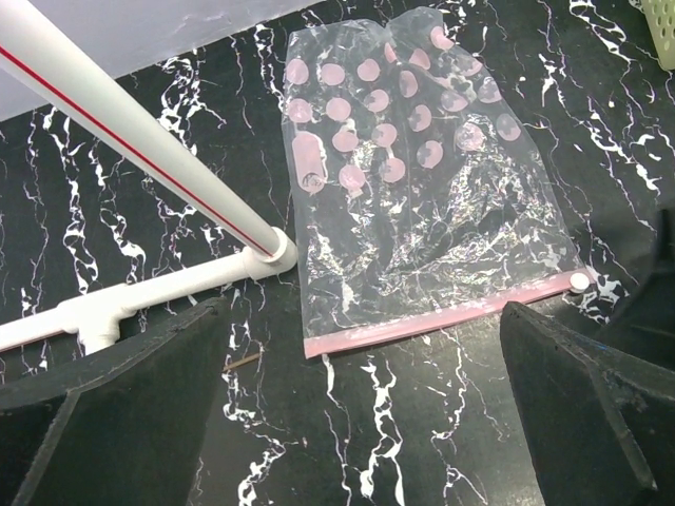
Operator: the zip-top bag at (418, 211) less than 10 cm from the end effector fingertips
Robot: No
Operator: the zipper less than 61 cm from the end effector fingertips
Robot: Yes
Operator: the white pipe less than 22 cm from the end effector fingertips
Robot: Yes
